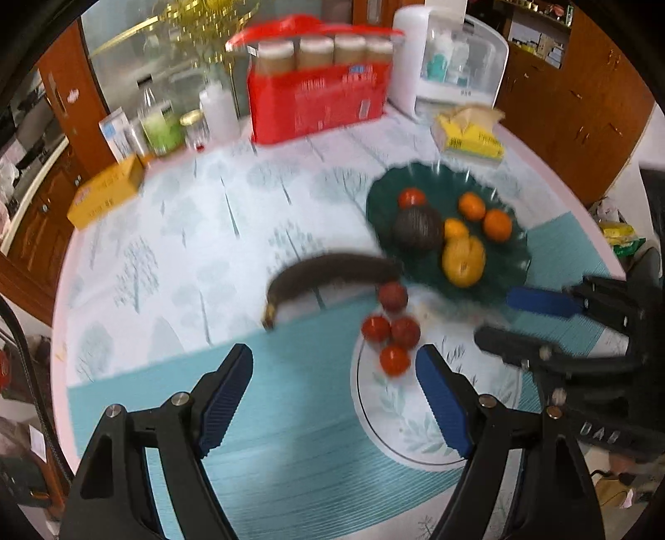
further back: pixel 376,151 or the blackened banana located at 332,270: Pixel 376,151
viewer distance to the dark green scalloped plate located at 505,276: 10.6 inches
nearest to cam (pixel 482,282|pixel 190,119): Pixel 482,282
point-to-point distance the blackened banana located at 332,270–the dark green scalloped plate located at 505,276: 8.7 inches
pixel 299,312 distance to camera: 10.3 inches
distance pixel 381,72 to pixel 175,357: 21.7 inches
